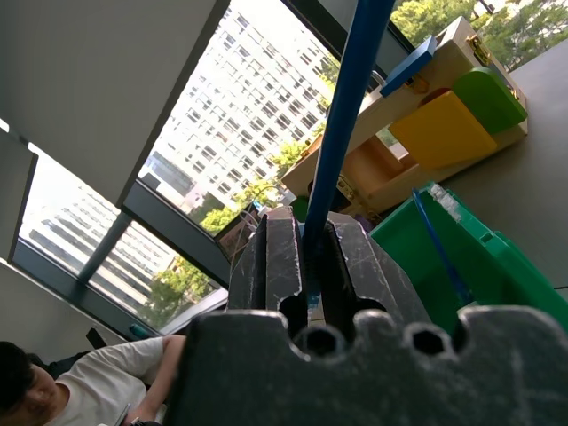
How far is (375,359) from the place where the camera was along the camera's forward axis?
5.5 cm

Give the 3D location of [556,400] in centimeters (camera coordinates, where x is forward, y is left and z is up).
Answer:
(4.8, -3.9, -2.6)

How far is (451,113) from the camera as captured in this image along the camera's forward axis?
0.376 metres

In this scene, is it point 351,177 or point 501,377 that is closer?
point 501,377

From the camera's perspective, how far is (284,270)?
0.074 metres

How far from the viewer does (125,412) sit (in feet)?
3.425

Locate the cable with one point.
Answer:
(343, 133)

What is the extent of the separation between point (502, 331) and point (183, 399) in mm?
51

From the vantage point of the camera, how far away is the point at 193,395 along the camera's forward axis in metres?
0.050

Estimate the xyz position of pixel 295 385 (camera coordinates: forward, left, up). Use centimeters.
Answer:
(5.1, -0.3, -2.5)

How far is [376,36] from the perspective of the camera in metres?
0.065

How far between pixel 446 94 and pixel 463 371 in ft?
1.237

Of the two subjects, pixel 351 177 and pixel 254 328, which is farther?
pixel 351 177

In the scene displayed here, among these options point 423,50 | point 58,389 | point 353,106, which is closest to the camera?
point 353,106

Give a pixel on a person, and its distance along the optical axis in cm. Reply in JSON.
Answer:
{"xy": [53, 382], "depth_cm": 99.6}

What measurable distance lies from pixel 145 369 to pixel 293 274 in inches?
50.39

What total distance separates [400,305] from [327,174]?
0.103 ft

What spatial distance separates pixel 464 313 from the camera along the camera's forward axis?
6.1 cm

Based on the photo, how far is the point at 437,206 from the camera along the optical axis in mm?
311
